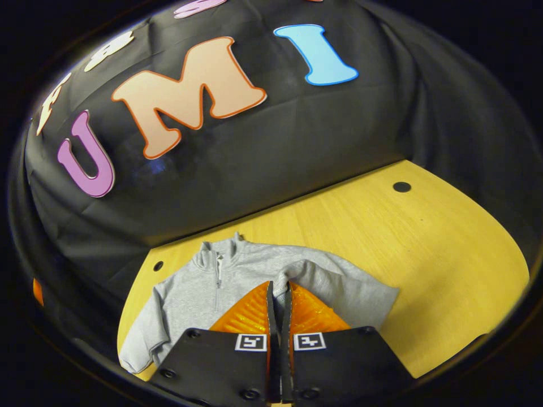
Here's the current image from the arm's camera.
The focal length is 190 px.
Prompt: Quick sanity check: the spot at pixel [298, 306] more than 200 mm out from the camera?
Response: No

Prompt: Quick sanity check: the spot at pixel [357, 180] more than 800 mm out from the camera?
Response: No

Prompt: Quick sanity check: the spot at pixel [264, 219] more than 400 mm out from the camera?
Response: Yes

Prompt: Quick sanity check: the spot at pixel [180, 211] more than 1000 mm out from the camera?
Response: No

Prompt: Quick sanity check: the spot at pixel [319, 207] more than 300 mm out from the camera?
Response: Yes

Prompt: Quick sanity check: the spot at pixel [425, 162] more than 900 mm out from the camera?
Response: No

